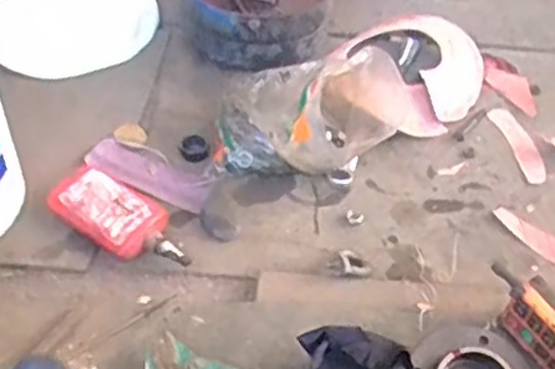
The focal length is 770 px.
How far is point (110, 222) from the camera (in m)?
1.00
